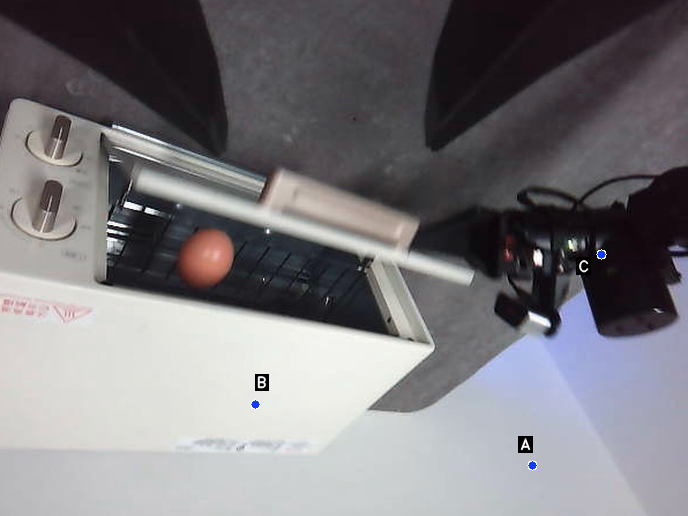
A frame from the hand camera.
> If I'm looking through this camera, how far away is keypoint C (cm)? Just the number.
44.6
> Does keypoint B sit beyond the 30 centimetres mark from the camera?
yep
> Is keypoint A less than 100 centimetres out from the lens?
nope
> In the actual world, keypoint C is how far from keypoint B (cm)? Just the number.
32.4
